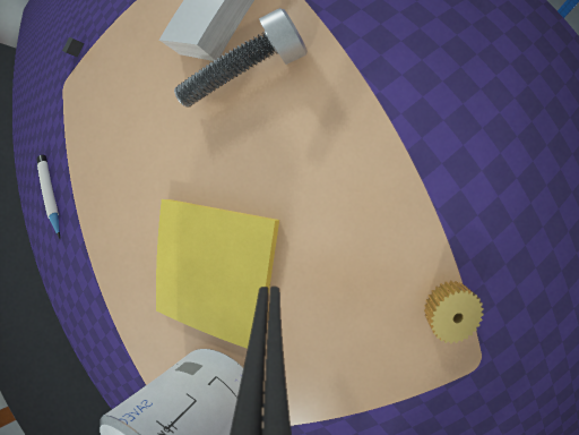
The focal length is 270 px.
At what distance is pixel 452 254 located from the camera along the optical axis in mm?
146

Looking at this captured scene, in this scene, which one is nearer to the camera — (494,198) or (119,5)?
(494,198)

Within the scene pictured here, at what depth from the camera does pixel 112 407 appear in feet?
0.855

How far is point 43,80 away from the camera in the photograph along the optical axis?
0.956 feet

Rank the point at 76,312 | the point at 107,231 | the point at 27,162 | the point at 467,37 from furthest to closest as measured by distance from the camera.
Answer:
the point at 27,162 > the point at 76,312 > the point at 107,231 > the point at 467,37

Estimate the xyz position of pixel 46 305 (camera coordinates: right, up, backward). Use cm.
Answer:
(-54.1, -19.6, -40.0)

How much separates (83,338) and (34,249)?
0.183 m

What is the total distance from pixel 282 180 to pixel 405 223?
8.3cm

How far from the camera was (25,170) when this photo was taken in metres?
0.306

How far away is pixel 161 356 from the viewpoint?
0.707 ft

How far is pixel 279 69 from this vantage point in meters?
0.171

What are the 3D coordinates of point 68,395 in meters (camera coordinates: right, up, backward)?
(-0.441, -0.355, -0.317)

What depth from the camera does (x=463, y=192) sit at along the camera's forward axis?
14.2 centimetres

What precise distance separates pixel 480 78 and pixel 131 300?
1.133 ft

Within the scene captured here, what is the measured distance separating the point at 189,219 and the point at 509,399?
0.297 metres

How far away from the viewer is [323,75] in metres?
0.163

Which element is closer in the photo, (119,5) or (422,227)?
(422,227)
